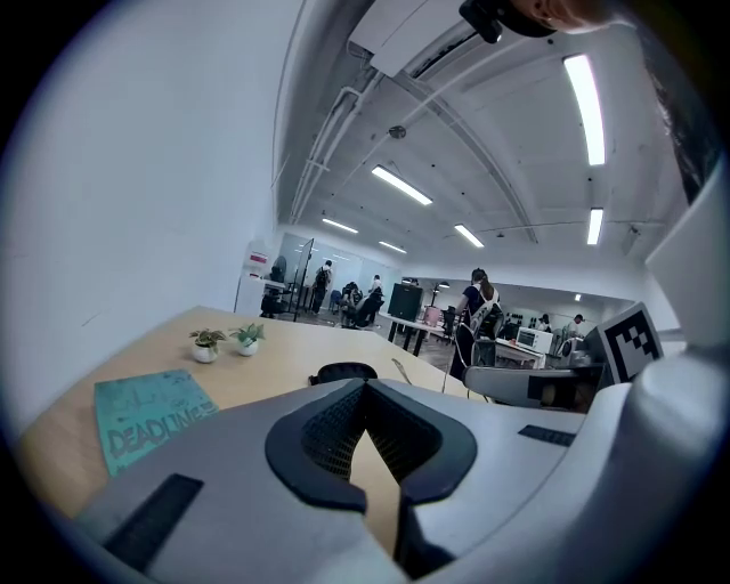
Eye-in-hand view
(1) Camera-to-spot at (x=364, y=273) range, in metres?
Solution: I'd say 5.68 m.
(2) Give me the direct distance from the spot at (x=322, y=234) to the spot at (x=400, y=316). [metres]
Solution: Around 4.07 m.
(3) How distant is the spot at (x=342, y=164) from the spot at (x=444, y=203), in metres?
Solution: roughly 2.62 m
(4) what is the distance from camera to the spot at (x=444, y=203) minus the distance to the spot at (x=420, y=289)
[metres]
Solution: 1.49 m farther.
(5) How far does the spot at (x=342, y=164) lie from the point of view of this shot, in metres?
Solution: About 3.33 m.
